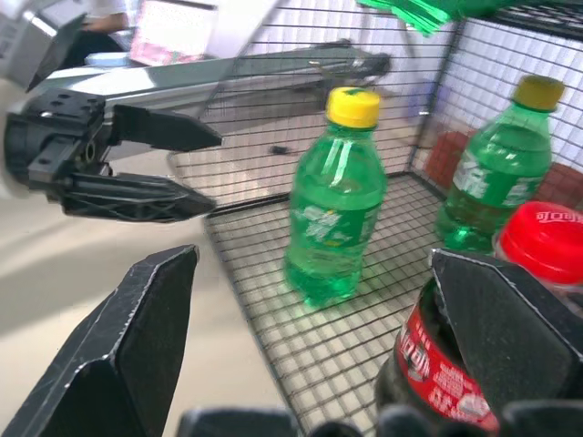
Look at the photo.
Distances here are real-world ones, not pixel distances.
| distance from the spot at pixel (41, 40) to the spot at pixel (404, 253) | 30.3 cm |
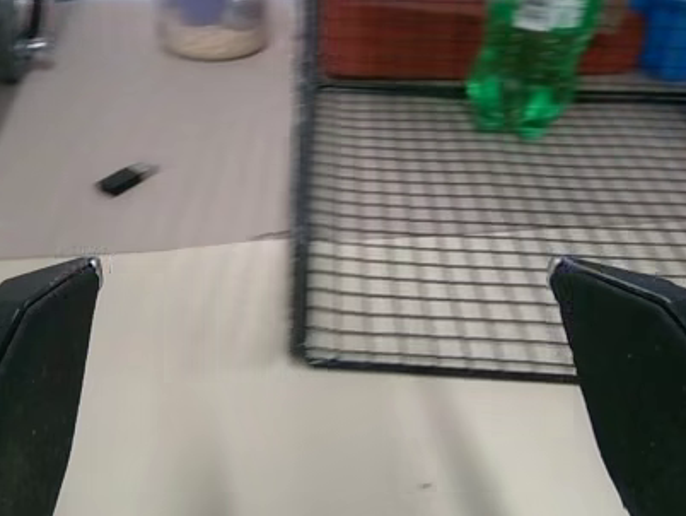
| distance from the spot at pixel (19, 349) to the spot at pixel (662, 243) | 32.9 cm |
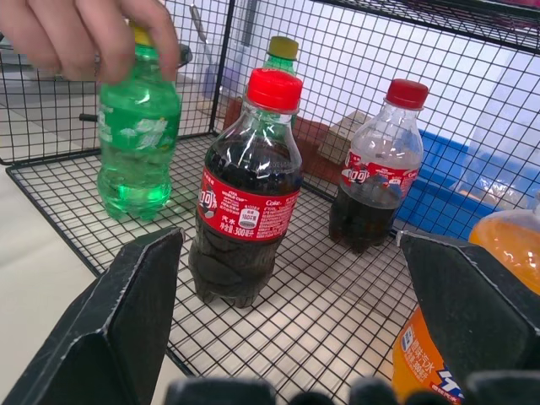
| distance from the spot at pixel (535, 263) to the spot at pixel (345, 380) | 13.2 cm |
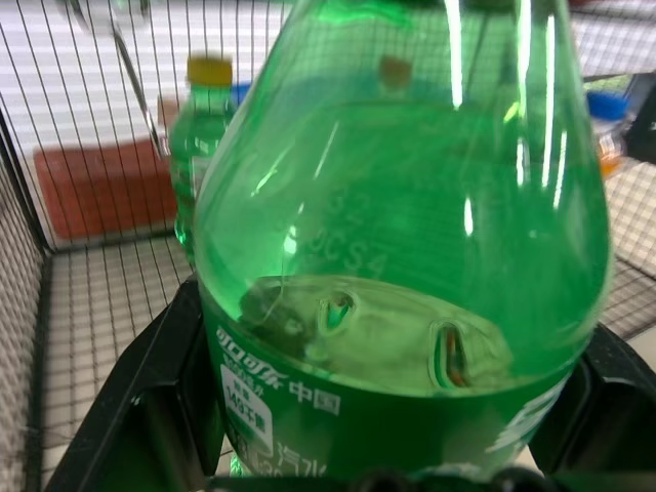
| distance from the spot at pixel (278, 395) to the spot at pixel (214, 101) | 24.7 cm |
